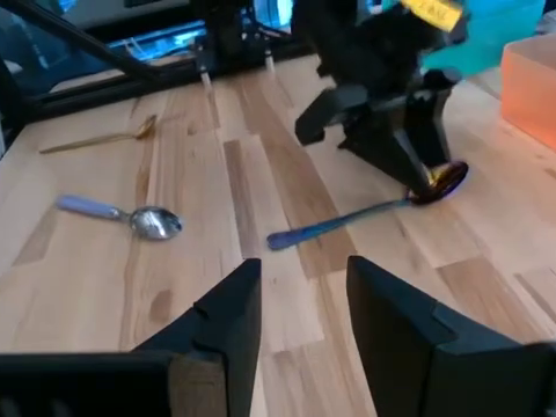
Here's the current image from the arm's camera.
please estimate depth for the spot at pixel 270,251
Answer in millimetres. Digits only.
303
Which has the lower depth value, the spot at pixel 140,65 or the spot at pixel 226,235?
spot at pixel 226,235
What is the Euclidean distance between the spot at pixel 101,293 and the spot at pixel 226,235, in millimetres? Digits only.
110
Which has the lower depth value, the spot at pixel 101,293 or the spot at pixel 301,194?
spot at pixel 101,293
Camera distance of the spot at pixel 52,312, in millimetres? Digits only.
288
